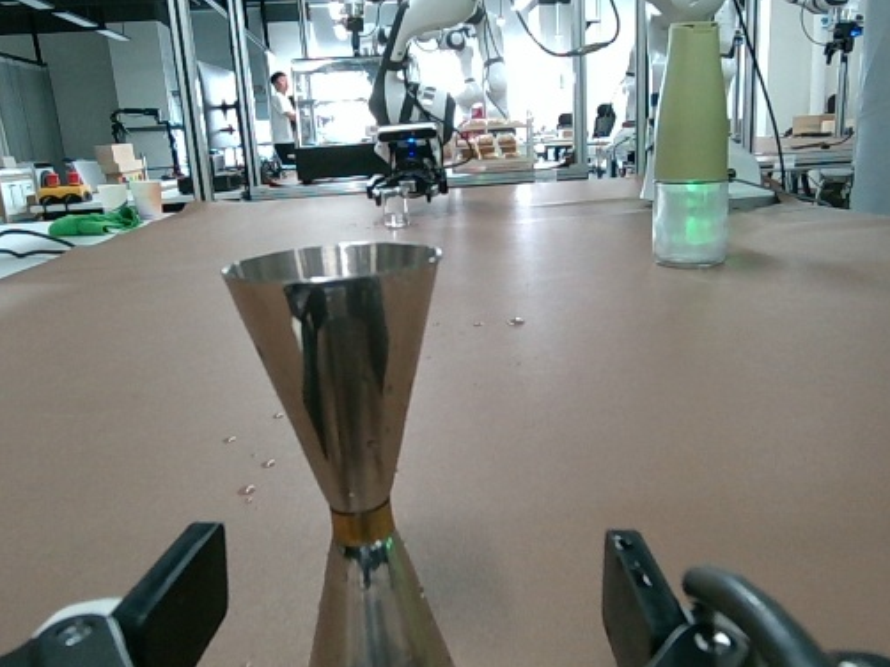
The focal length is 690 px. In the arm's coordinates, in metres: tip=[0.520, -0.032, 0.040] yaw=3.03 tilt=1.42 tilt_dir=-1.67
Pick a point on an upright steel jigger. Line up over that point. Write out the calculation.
Upright steel jigger: at (350, 478)
Spot straight below the gripper: (414, 565)
Gap right in the picture ~ -0.012 m
Gap up in the picture ~ -0.002 m
Picture right, in the arm's axes = (cos(yaw), sin(yaw)) = (cos(3.03), sin(3.03)) = (-0.994, 0.111)
Picture up, in the arm's axes = (-sin(yaw), cos(yaw)) = (-0.111, -0.994)
Move = gap right * picture right + gap up * picture up = -0.012 * (-0.994, 0.111) + (-0.002) * (-0.111, -0.994) = (0.012, 0.001) m
New position = tip + move = (0.520, -0.032) + (0.012, 0.001) = (0.532, -0.031) m
Length of the move = sqrt(0.012**2 + 0.001**2) = 0.012 m
Already lined up (within 0.02 m)? 0.012 < 0.02, so yes
